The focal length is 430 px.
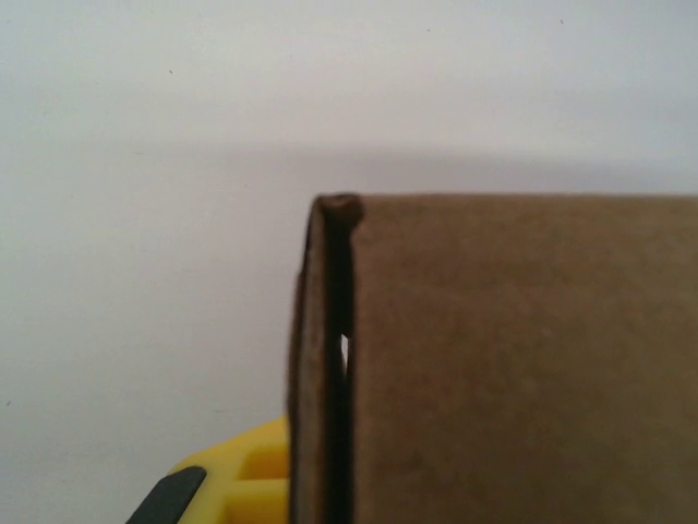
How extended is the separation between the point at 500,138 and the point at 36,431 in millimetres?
300

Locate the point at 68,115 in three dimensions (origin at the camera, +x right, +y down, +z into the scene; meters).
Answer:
(-0.153, -0.081, 0.233)

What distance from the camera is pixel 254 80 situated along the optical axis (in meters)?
0.272

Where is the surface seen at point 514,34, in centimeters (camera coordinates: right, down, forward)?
(14.0, -18.8, 35.1)

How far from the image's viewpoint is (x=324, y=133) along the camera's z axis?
263 mm

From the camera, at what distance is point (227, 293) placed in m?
0.206

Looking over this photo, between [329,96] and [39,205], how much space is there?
176mm

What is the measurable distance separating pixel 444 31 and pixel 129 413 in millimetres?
336

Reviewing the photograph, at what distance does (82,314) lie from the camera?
0.189 m

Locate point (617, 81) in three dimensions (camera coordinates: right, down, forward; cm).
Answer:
(22.5, -14.9, 35.0)

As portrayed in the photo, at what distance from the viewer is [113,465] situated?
0.166 m

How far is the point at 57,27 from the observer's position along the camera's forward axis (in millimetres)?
260

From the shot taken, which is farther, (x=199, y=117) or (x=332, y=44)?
(x=332, y=44)

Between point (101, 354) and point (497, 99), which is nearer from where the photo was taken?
point (101, 354)

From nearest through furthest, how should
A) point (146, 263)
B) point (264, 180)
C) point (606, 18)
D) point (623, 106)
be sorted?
point (146, 263) → point (264, 180) → point (623, 106) → point (606, 18)

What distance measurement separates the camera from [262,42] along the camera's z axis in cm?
28.9

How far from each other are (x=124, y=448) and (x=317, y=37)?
0.910 ft

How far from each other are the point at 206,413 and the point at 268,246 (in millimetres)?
85

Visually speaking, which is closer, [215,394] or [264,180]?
[215,394]

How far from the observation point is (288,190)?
239 mm

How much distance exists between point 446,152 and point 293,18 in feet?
0.493

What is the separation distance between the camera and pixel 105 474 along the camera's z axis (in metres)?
0.164

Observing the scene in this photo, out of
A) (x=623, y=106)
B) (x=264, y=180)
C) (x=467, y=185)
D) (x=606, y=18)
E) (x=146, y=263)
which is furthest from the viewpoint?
(x=606, y=18)
